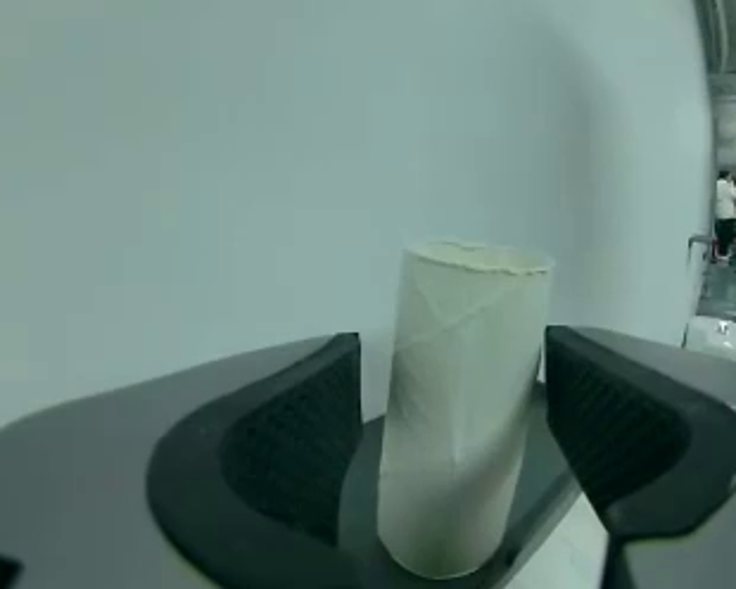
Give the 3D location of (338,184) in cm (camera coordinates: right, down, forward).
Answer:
(-1.4, -4.6, 15.0)

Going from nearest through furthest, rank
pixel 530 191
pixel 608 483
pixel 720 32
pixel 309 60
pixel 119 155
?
pixel 608 483 < pixel 119 155 < pixel 309 60 < pixel 530 191 < pixel 720 32

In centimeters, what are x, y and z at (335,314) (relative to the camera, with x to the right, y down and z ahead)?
(-1.4, 0.9, 17.1)

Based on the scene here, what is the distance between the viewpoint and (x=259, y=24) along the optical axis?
0.346 ft

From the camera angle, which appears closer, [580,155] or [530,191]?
[530,191]

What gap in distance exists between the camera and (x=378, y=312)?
0.599 feet

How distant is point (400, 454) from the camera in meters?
0.109

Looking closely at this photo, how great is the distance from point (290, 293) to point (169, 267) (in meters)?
0.048

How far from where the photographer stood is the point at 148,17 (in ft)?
0.281

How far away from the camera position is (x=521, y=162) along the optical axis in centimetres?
23.2

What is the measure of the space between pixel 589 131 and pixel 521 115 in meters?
0.153

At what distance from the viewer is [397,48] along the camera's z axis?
5.70 inches

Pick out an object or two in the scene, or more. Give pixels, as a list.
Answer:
- cardboard tube (457, 395)

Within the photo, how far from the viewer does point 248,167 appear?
0.124 m

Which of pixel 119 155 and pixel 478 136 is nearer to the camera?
pixel 119 155

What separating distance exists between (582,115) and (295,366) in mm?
359

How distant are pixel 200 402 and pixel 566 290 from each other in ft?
1.122

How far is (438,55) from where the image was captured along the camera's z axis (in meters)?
0.161
